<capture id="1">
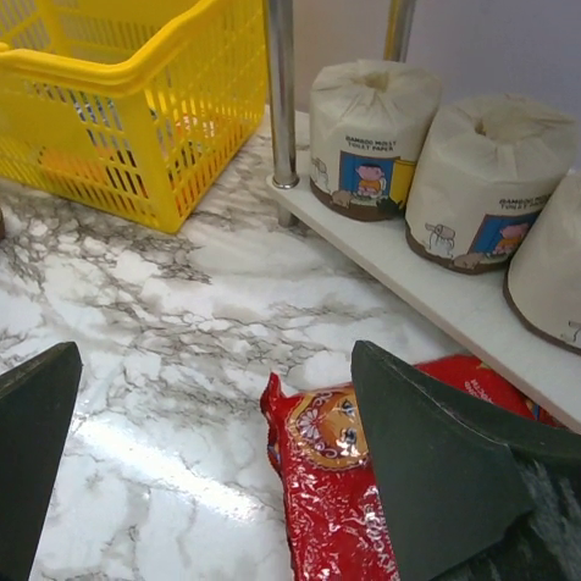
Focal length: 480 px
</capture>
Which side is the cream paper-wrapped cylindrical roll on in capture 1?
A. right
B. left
A. right
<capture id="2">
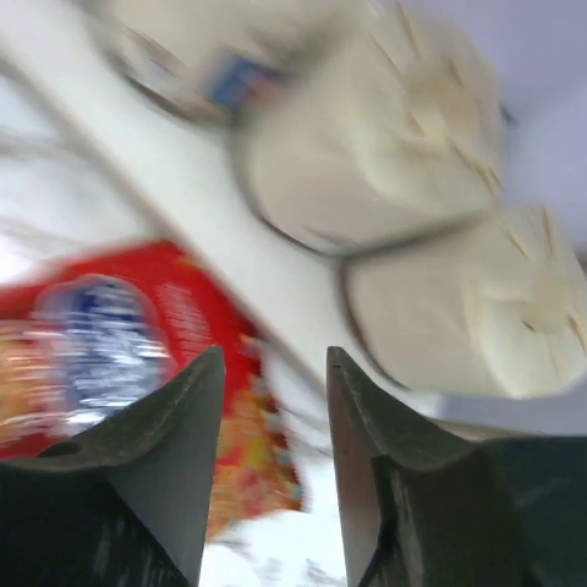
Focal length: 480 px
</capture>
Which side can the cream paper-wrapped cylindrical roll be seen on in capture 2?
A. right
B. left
A. right
